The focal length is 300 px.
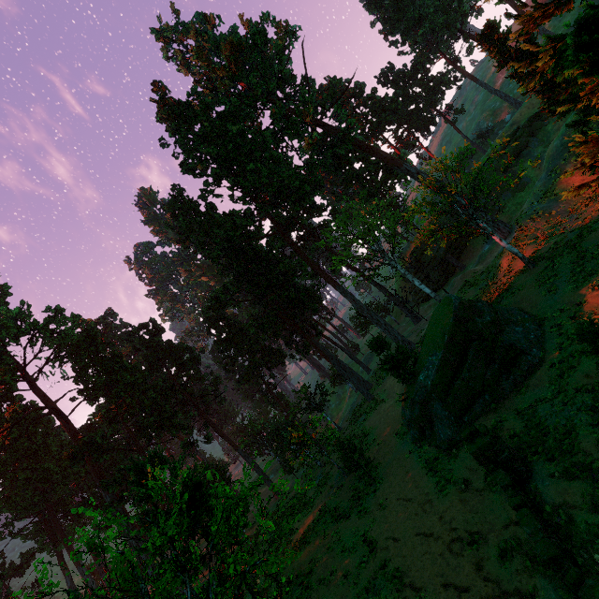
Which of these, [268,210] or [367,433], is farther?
[268,210]

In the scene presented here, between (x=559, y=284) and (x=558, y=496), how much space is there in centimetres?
1222

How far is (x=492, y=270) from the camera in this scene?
29469mm

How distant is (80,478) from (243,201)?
49508 millimetres

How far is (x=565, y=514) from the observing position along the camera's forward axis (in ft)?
29.7

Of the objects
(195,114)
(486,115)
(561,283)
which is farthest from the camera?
(486,115)

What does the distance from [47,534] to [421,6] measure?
9237cm

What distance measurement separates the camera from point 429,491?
15250 mm

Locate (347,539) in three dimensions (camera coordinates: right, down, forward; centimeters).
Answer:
(276, 1373, 1712)

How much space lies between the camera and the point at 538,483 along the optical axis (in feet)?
34.7

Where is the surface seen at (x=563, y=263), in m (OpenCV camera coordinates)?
(15.93, -2.17, 18.05)

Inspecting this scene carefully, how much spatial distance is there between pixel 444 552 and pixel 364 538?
18.3ft

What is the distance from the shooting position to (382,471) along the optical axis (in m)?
20.3

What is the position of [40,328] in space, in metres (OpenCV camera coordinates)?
(-28.06, 3.09, 32.47)

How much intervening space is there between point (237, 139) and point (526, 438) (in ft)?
115

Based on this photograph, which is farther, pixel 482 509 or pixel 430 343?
pixel 430 343

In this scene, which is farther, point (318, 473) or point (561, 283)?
point (318, 473)

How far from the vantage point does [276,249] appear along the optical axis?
43.9 m

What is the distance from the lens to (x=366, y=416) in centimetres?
2966

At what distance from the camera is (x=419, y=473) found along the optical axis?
1686 cm

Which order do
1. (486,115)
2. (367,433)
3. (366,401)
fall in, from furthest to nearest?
(486,115) > (366,401) > (367,433)

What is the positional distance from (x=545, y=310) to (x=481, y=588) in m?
13.9

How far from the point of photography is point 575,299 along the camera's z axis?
1572 centimetres
